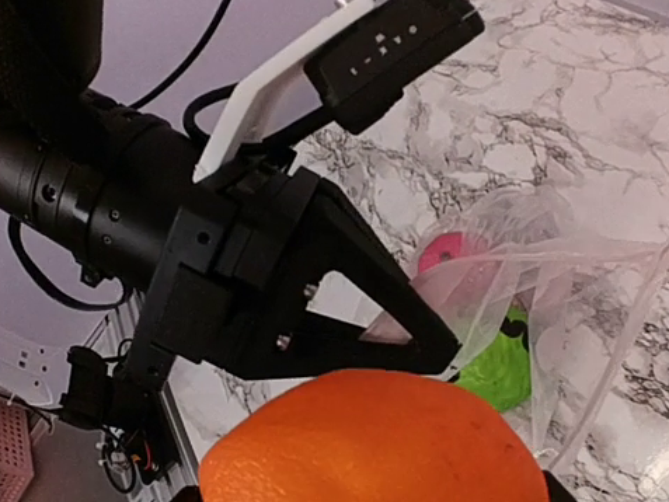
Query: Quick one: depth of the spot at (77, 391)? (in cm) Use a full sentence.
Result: The spot at (77, 391) lies at roughly 46.7 centimetres from the camera.
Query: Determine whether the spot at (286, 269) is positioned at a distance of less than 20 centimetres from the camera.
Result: yes
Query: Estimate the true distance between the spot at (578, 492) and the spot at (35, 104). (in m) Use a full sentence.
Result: As the crow flies, the spot at (578, 492) to the spot at (35, 104) is 0.371 metres.
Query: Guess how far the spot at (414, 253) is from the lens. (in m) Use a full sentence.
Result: The spot at (414, 253) sits 0.454 metres from the camera.
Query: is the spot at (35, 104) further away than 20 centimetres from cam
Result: no
